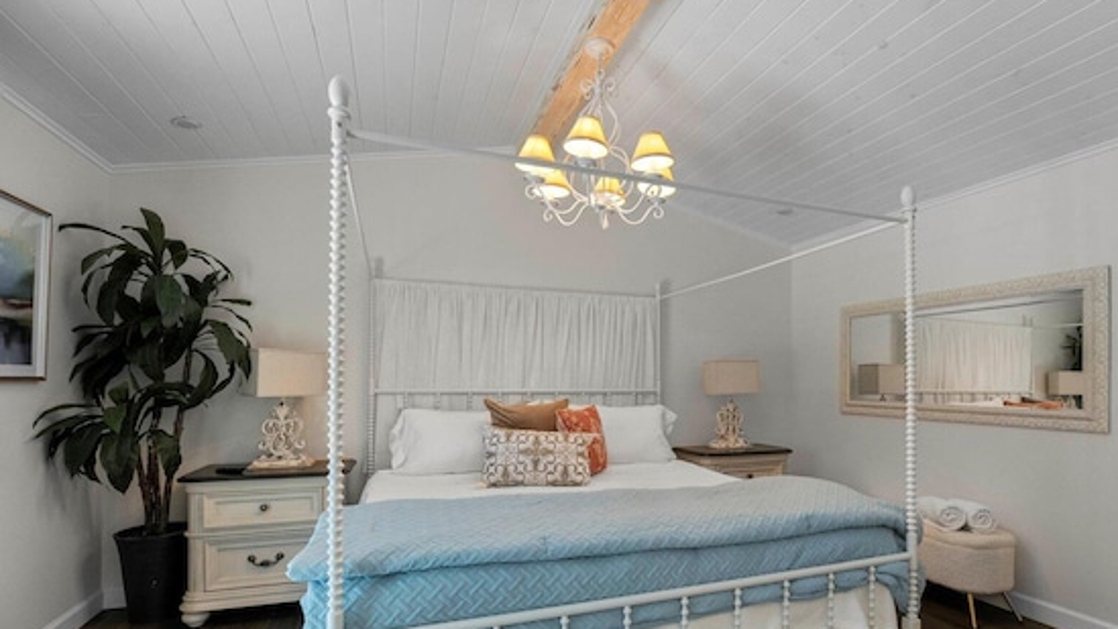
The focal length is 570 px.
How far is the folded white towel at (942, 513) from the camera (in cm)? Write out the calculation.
Opposite edges: (917, 509), (967, 517)
Real span ≈ 26.8 cm
Apparent span = √((967 - 917)² + (517 - 509)²) = 51 px
Distance = focal length × real span / apparent span = 570 × 26.8 / 51 = 299.5 cm
